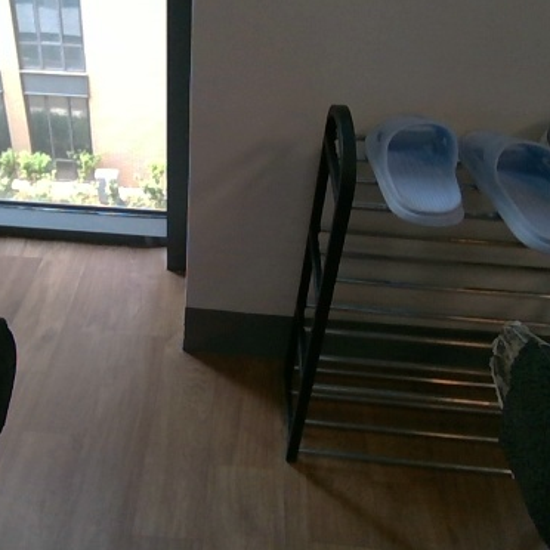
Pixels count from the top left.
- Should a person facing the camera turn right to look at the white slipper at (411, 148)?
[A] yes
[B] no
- [B]
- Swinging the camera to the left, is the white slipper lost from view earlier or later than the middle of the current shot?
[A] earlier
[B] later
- [A]
